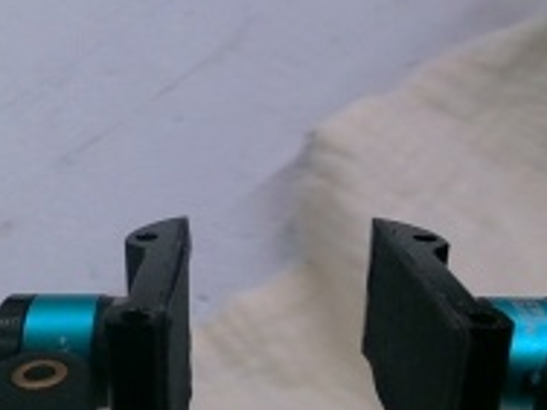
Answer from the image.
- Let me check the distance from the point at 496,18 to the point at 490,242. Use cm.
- 13.7cm
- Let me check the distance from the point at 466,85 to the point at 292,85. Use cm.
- 7.8cm
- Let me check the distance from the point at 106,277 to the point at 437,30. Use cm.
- 19.8cm
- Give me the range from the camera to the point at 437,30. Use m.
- 0.305m
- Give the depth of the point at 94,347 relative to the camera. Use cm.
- 7.8cm
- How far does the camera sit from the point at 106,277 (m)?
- 0.195m
